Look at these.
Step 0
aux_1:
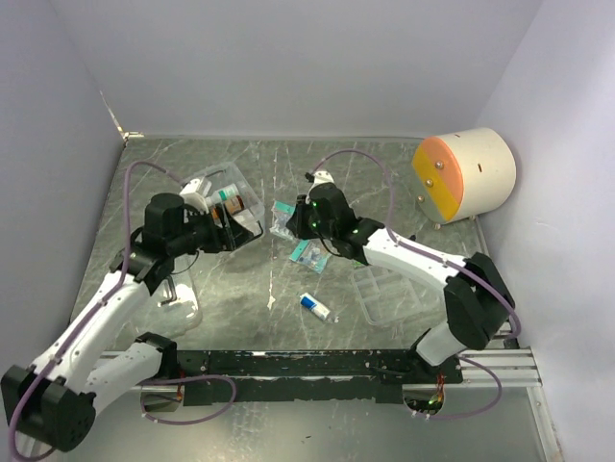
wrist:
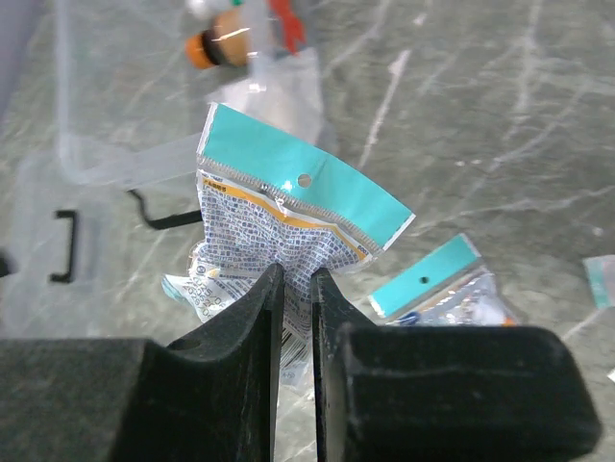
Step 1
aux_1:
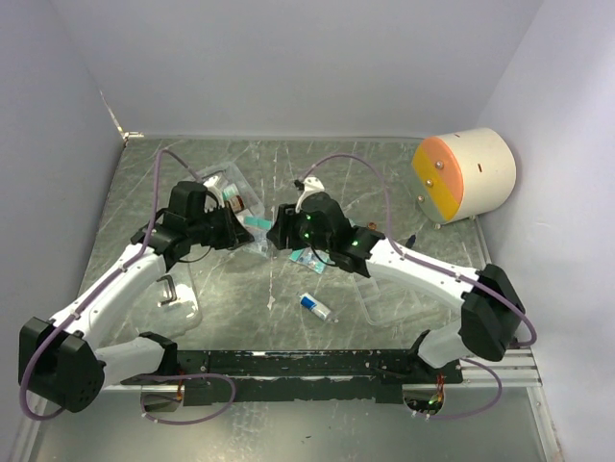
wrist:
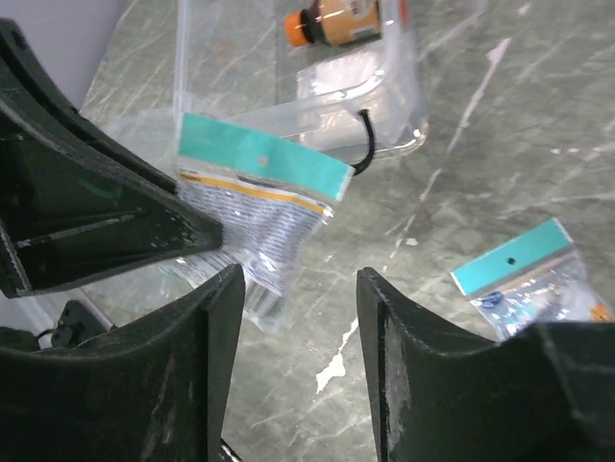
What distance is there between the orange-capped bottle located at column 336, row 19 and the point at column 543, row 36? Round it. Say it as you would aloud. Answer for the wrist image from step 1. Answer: Six inches
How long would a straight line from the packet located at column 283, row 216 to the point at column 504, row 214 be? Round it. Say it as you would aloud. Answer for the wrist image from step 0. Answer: Seven inches
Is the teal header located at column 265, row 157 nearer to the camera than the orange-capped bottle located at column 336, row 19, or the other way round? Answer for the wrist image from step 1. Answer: The teal header
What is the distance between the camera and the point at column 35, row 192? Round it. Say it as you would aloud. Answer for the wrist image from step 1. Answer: Six inches
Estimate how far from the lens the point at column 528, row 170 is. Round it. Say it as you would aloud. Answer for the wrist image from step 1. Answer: Eleven inches
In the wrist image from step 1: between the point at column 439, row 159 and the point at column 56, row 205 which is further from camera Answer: The point at column 439, row 159
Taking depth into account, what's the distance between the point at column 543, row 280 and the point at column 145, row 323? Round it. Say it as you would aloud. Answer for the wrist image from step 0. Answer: Fourteen inches
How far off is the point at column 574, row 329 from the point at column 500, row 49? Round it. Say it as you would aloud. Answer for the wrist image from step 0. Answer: Eight inches
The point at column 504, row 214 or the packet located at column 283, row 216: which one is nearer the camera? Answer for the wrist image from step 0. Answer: The packet located at column 283, row 216
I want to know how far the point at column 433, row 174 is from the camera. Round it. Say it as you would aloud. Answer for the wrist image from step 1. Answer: Twelve inches
